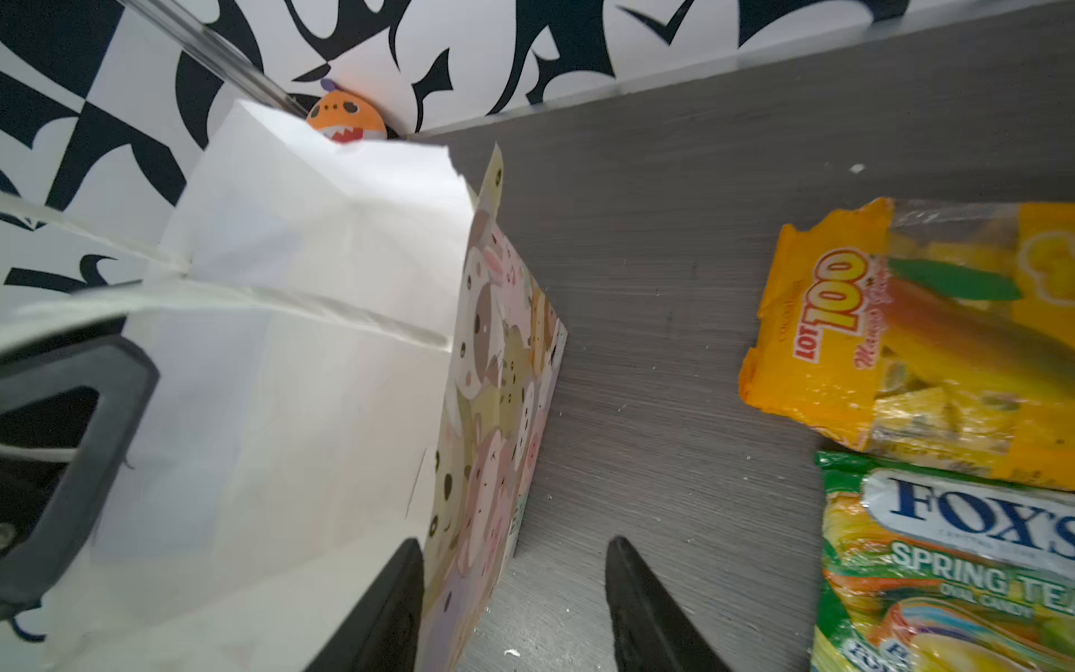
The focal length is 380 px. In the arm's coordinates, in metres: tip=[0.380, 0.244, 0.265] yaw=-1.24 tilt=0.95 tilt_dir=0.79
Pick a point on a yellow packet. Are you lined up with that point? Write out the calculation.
Yellow packet: pixel (913, 337)
Spot straight below the gripper: (679, 505)
Gap right in the image ≈ 0.141 m
Gap up in the image ≈ 0.085 m
Image right, in the arm's axes = (cos(yaw), sin(yaw)) = (cos(-1.24), sin(-1.24)) = (0.325, -0.946)
Image up, in the arm's axes = (-sin(yaw), cos(yaw)) = (0.946, 0.325)
Move = gap right * image right + gap up * image up = 0.141 * (0.325, -0.946) + 0.085 * (0.946, 0.325) = (0.126, -0.106) m
Goal = tip + move = (0.380, 0.244) + (0.126, -0.106) = (0.506, 0.138) m
Length of the move = sqrt(0.126^2 + (-0.106)^2) = 0.165 m
Lined up (within 0.02 m)? 0.165 >= 0.02, so no
